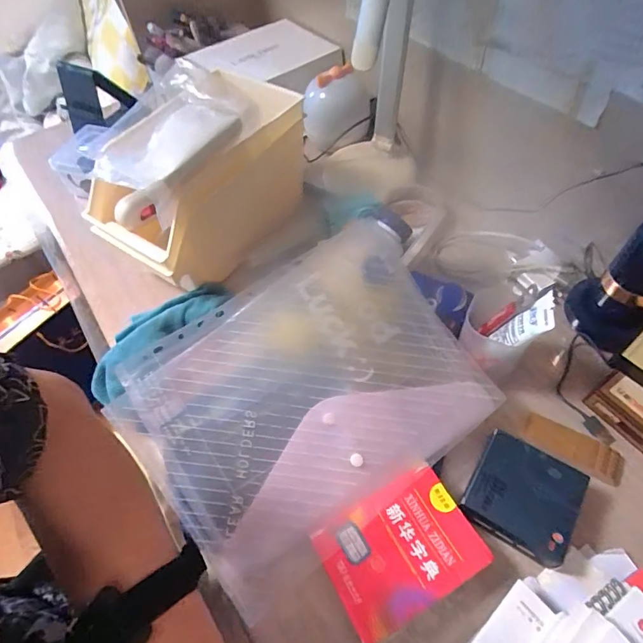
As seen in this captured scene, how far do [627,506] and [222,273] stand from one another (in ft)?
1.729

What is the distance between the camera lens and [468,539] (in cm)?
39.3

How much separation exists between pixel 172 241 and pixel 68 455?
12.34 inches

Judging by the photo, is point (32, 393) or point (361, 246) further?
point (361, 246)

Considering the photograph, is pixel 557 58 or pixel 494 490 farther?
pixel 557 58

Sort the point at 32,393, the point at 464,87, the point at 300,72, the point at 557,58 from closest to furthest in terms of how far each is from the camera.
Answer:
the point at 32,393 → the point at 557,58 → the point at 464,87 → the point at 300,72

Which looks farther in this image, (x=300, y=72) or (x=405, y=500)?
(x=300, y=72)

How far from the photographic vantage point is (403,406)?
17.21 inches

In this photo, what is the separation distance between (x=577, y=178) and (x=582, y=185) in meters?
0.011

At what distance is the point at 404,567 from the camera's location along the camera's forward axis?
0.386 metres

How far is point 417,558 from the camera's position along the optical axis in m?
0.388

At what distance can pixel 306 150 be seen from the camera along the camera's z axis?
759 mm

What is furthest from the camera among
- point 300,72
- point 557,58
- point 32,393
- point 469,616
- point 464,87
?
point 300,72

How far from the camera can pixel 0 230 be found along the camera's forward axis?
45.72 inches

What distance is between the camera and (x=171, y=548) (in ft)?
0.862

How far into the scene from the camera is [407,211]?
66.2 centimetres

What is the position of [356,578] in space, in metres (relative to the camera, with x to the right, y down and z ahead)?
(0.030, 0.224, 0.383)

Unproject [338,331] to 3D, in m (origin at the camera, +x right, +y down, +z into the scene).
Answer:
(0.017, 0.010, 0.442)

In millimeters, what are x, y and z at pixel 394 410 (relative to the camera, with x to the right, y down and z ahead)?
(73, 88, 436)

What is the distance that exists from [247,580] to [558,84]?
23.69 inches

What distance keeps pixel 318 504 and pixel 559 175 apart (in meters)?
0.466

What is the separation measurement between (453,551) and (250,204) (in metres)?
0.454

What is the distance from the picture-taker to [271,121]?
53.2 cm
